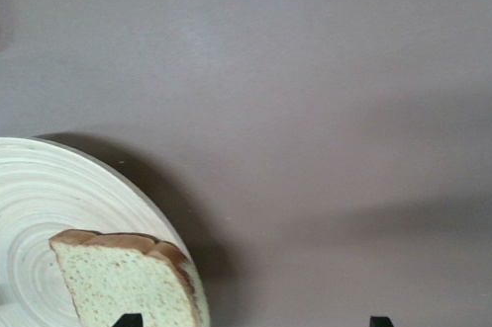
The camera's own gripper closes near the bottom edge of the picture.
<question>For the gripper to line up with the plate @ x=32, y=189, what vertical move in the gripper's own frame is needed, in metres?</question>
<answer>up: 0.038 meters</answer>
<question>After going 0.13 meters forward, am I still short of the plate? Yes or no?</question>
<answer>yes</answer>
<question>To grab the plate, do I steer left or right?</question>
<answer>left</answer>
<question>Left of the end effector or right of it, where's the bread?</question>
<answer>left</answer>
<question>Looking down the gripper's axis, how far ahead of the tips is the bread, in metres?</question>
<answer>about 0.143 meters</answer>
